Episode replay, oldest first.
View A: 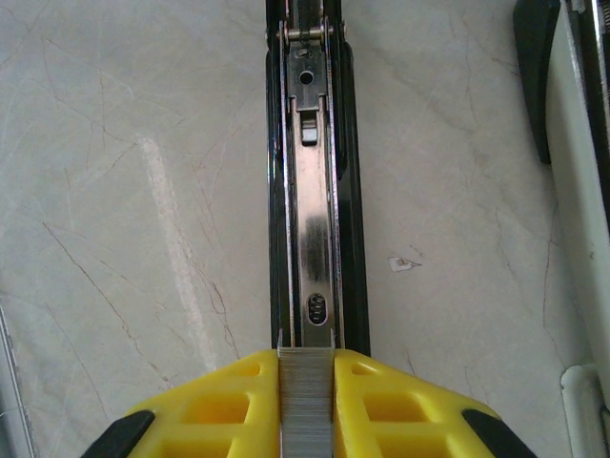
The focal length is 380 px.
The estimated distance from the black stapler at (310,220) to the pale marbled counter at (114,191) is 9cm.
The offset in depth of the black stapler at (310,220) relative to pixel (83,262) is -5cm.
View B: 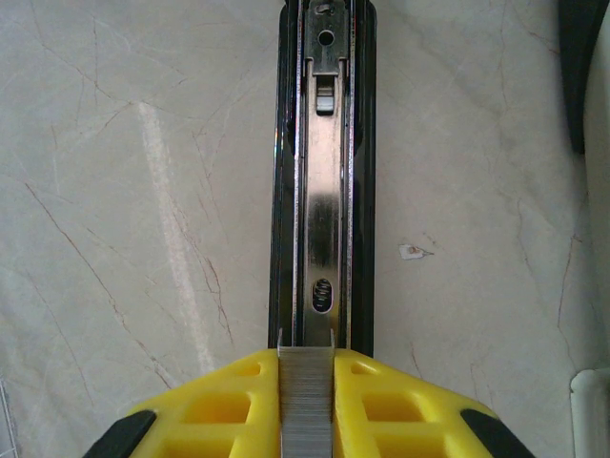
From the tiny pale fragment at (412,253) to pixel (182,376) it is 9cm.
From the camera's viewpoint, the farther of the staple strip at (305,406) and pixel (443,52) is pixel (443,52).
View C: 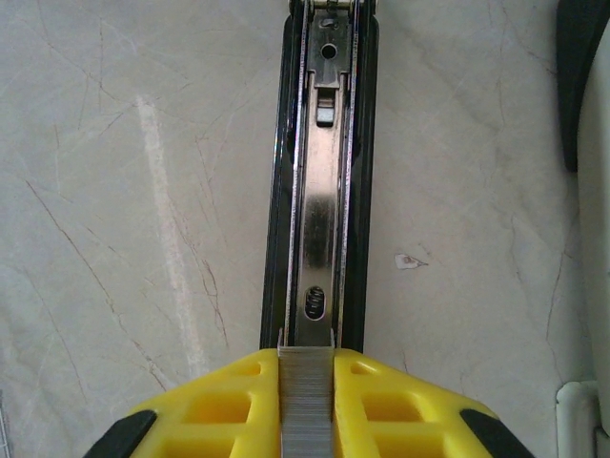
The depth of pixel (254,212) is 13cm.
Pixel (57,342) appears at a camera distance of 14cm.
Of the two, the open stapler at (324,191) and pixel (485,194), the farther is pixel (485,194).
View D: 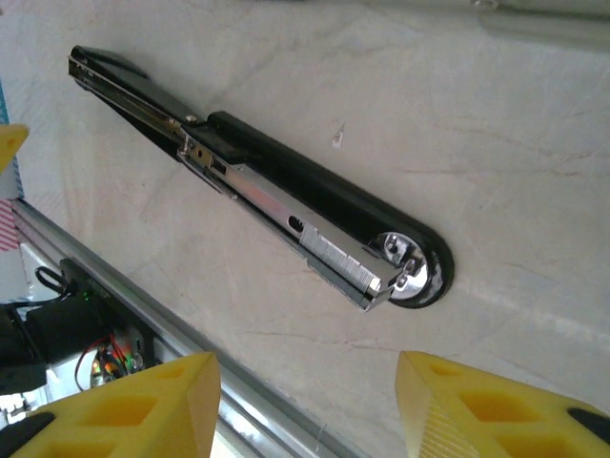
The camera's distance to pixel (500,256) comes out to 14cm.
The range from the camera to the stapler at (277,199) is 16cm.
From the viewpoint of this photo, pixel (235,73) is 20cm away.
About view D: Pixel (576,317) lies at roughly 12cm from the camera.
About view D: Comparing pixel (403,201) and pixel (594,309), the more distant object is pixel (403,201).
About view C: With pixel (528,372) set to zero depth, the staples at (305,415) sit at -4cm.
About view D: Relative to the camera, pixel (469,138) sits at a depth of 13cm.
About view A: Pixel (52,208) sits 15cm from the camera.
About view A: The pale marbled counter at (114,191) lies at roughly 15cm from the camera.
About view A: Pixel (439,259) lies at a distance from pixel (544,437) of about 7cm.
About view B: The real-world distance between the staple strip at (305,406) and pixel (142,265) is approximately 8cm.
